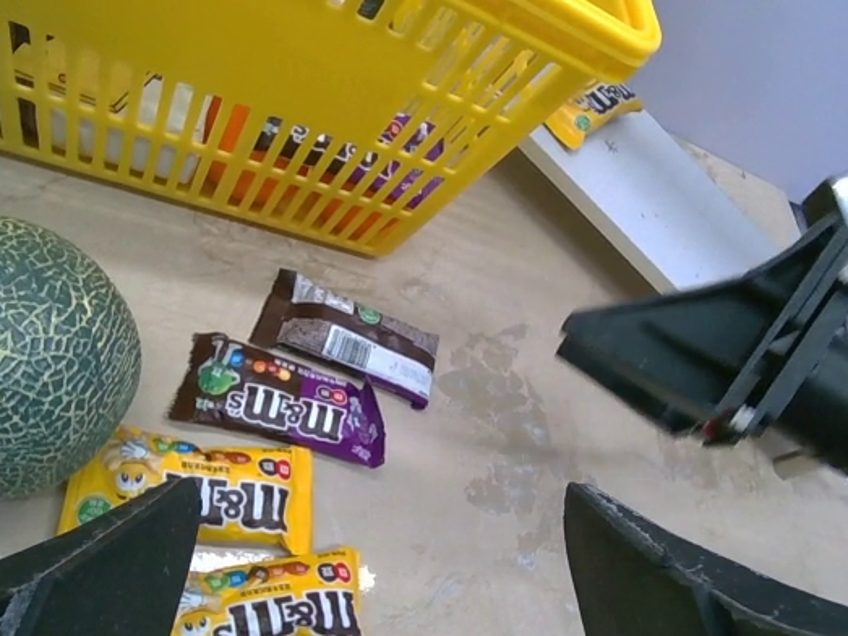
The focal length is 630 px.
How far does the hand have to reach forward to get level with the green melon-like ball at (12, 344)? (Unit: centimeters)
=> About 8.4 cm.
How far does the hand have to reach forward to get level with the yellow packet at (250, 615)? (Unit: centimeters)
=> About 4.7 cm.
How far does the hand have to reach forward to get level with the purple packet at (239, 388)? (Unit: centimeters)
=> About 17.0 cm.
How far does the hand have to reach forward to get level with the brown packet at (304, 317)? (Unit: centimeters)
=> About 23.5 cm.
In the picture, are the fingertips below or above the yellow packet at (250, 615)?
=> Above.
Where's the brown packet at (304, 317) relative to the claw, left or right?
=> Left.
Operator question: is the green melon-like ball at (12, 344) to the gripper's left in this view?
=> Yes.
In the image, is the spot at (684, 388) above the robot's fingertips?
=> Yes.
